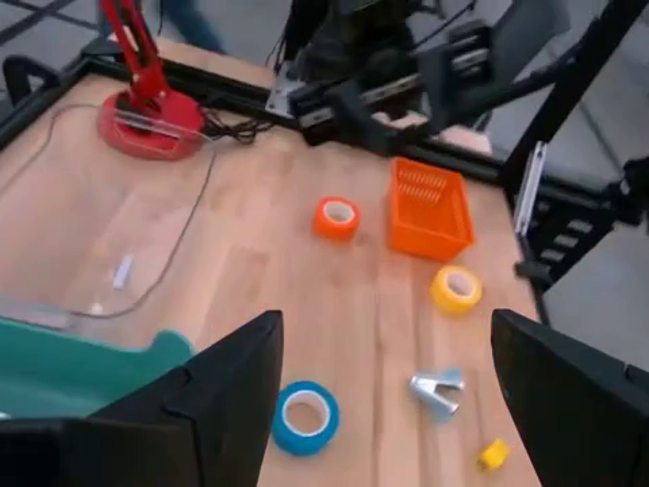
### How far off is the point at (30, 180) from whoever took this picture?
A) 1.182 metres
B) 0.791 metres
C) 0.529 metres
C

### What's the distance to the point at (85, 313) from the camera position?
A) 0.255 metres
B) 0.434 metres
B

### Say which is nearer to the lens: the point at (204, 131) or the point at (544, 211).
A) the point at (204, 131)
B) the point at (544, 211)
A

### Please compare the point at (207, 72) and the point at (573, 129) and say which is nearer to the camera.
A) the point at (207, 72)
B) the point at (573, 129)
A

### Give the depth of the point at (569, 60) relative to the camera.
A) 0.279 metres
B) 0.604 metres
B

